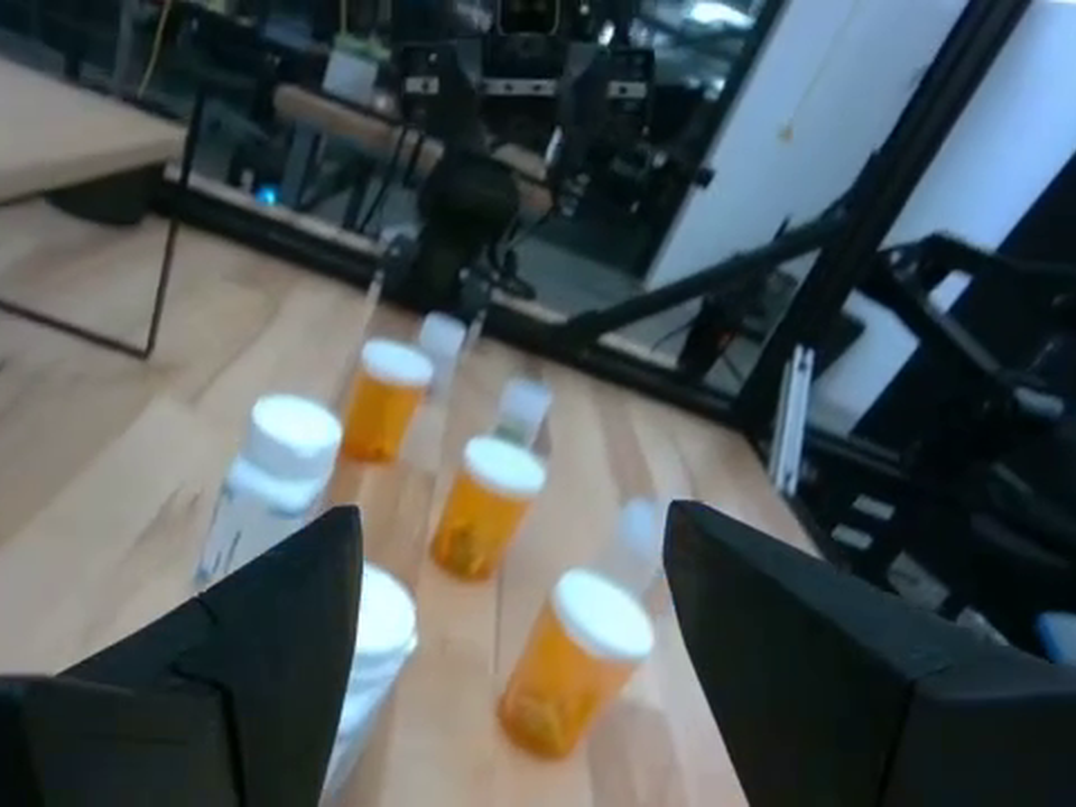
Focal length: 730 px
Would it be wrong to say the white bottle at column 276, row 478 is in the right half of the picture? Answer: yes
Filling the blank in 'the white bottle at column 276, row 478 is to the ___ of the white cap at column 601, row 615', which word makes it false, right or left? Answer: right
